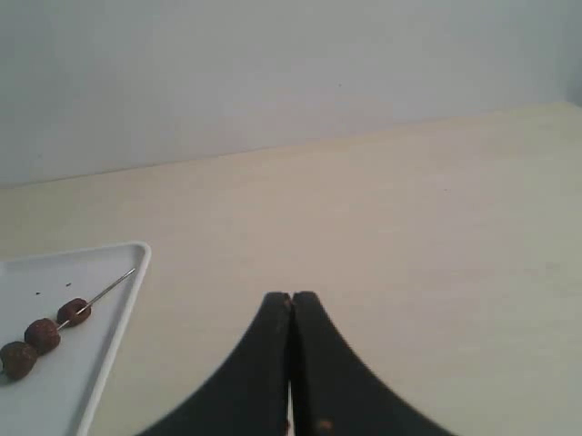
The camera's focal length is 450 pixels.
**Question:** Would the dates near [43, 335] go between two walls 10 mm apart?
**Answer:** Nope.

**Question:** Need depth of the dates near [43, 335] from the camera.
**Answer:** The dates near [43, 335] has a depth from the camera of 38.1 cm.

